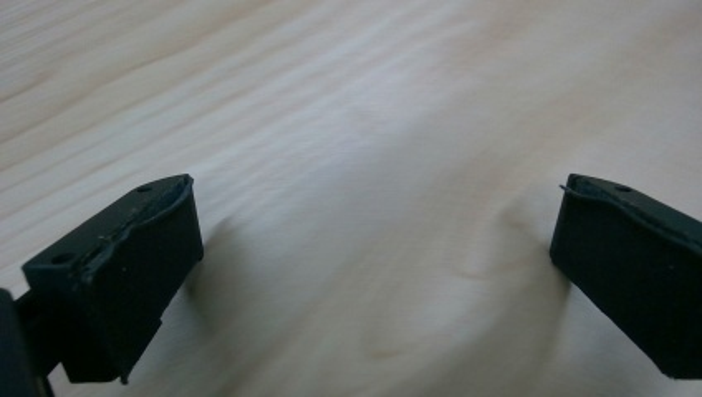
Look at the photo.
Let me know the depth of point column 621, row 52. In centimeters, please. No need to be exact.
roughly 13 cm
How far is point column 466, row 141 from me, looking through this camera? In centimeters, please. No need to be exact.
roughly 11 cm
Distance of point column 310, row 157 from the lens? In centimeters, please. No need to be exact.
roughly 11 cm
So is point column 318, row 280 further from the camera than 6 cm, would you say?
yes
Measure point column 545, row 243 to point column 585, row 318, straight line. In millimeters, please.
roughly 21 mm
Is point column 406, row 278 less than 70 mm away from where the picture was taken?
no
